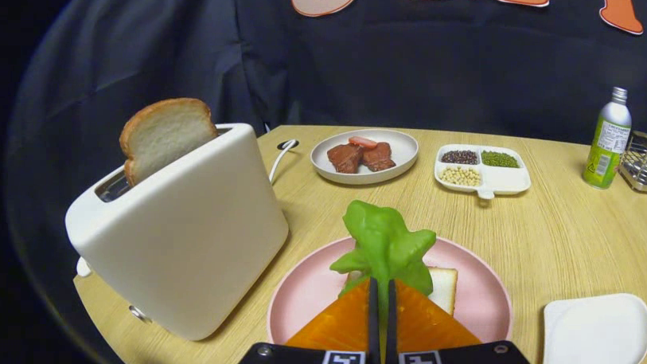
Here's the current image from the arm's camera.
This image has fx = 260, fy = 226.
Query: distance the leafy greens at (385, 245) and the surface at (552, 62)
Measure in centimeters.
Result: They're about 69.7 centimeters apart.
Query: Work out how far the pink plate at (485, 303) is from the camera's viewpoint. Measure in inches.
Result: About 6.7 inches from the camera.
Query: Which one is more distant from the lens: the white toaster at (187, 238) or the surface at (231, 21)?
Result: Looks like the surface at (231, 21).
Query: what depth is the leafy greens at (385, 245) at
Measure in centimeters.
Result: The camera is 15.2 centimeters from the leafy greens at (385, 245).
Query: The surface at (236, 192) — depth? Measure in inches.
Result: Somewhere near 9.2 inches.
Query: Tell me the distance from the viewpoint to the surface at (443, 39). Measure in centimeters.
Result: Roughly 54.4 centimeters from the viewpoint.
